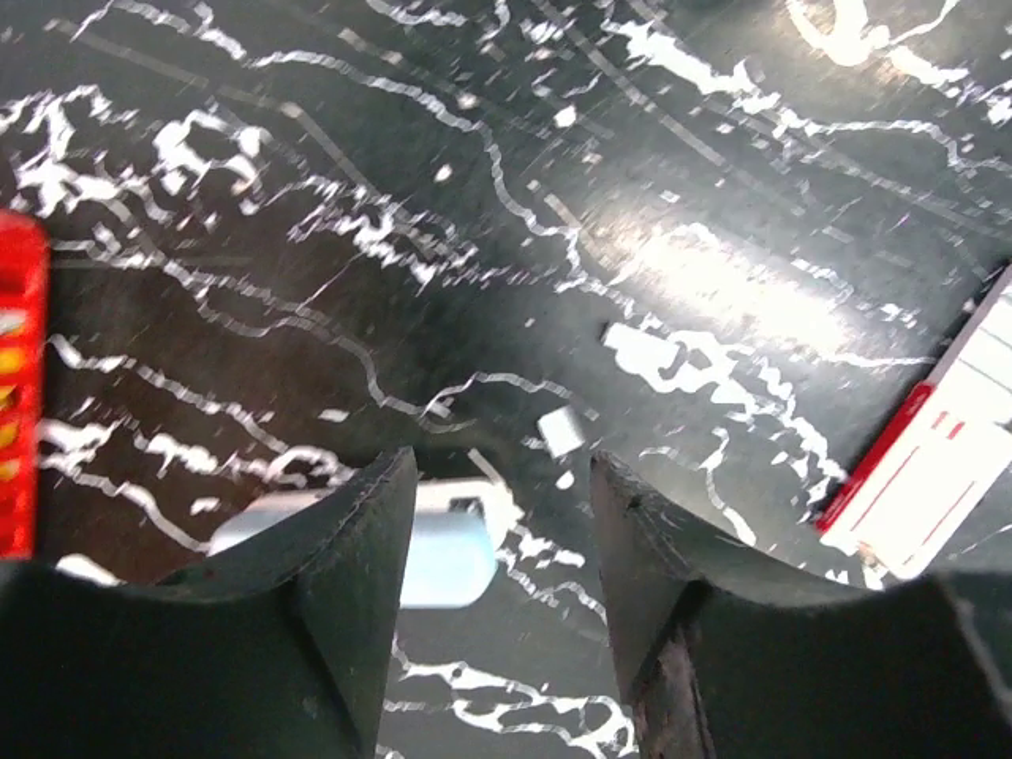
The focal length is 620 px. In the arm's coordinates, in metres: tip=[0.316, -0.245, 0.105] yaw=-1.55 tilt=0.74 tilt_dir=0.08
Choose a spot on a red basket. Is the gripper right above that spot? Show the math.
Red basket: at (22, 241)
Where the gripper would land: (516, 405)
Gap right in the image ≈ -0.176 m
Gap up in the image ≈ 0.061 m
Image right, in the arm's axes = (cos(yaw), sin(yaw)) = (cos(-1.55), sin(-1.55)) = (0.021, -1.000)
Image up, in the arm's axes = (-sin(yaw), cos(yaw)) = (1.000, 0.021)
Move = gap right · image right + gap up · image up = -0.176 · (0.021, -1.000) + 0.061 · (1.000, 0.021) = (0.057, 0.177) m
Goal = tip + move = (0.316, -0.245) + (0.057, 0.177) = (0.373, -0.068) m
Distance to move = √(0.057² + 0.177²) = 0.186 m
Lined up (within 0.02 m)? 0.186 ≥ 0.02, so no
